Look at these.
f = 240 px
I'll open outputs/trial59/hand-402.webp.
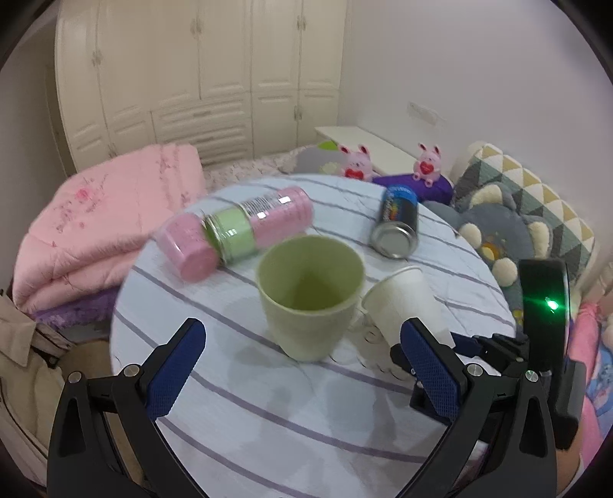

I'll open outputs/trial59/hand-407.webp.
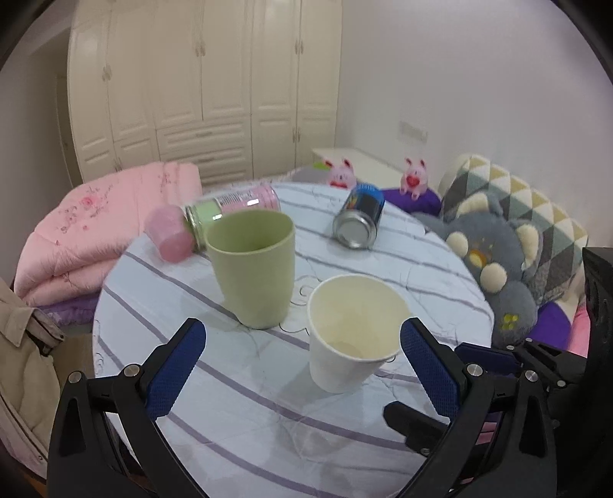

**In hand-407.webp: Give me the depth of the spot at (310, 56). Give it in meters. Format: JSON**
{"value_m": 1.478}

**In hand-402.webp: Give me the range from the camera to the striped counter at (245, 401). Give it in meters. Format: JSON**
{"value_m": 0.177}

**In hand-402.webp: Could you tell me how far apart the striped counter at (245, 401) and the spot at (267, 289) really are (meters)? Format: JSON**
{"value_m": 0.108}

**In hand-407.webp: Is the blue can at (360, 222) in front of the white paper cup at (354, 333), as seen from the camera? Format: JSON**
{"value": false}

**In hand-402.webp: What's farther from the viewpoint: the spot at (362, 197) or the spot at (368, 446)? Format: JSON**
{"value": "spot at (362, 197)"}

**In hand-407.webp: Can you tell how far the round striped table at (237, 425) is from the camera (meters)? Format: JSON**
{"value_m": 0.150}

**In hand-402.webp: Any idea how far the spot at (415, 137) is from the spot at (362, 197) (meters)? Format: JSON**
{"value_m": 1.166}

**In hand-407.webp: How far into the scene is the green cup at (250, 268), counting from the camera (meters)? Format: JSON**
{"value_m": 0.174}

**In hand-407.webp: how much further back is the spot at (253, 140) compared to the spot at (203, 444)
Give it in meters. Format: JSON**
{"value_m": 1.683}

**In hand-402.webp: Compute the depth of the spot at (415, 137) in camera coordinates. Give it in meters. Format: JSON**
{"value_m": 1.214}

